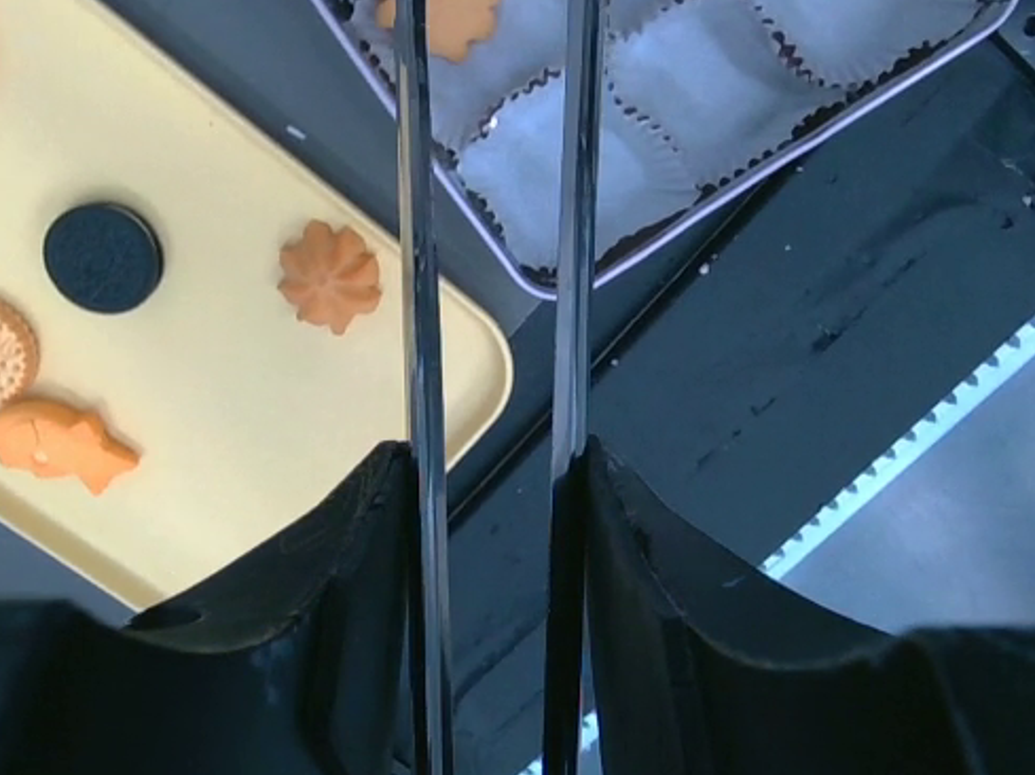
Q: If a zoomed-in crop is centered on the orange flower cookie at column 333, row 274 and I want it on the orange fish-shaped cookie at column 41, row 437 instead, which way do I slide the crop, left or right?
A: left
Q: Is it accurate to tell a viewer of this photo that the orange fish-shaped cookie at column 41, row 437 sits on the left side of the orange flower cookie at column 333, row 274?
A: yes
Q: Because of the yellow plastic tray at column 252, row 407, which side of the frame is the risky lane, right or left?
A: left
